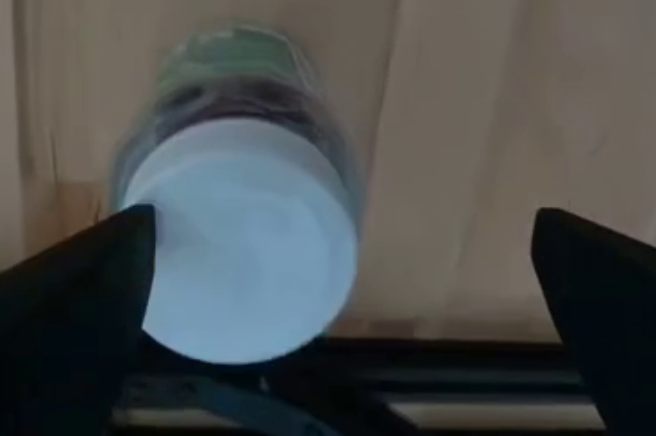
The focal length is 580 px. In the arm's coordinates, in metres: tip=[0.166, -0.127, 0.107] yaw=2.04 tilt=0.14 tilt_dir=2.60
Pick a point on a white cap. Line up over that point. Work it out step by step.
White cap: pixel (256, 231)
Spot straight below the gripper: (346, 220)
Error right in the image ~ -0.019 m
Error up in the image ~ -0.002 m
Image right, in the arm's axes = (cos(yaw), sin(yaw)) = (cos(2.04), sin(2.04)) = (-0.452, 0.892)
Image up, in the arm's axes = (-sin(yaw), cos(yaw)) = (-0.892, -0.452)
Move = error right * image right + error up * image up = -0.019 * (-0.452, 0.892) + (-0.002) * (-0.892, -0.452) = (0.010, -0.016) m
New position = tip + move = (0.166, -0.127) + (0.010, -0.016) = (0.176, -0.143) m
Distance to move = sqrt(0.010**2 + (-0.016)**2) = 0.019 m
Lined up before the move (within 0.02 m)? 0.019 < 0.02, so yes
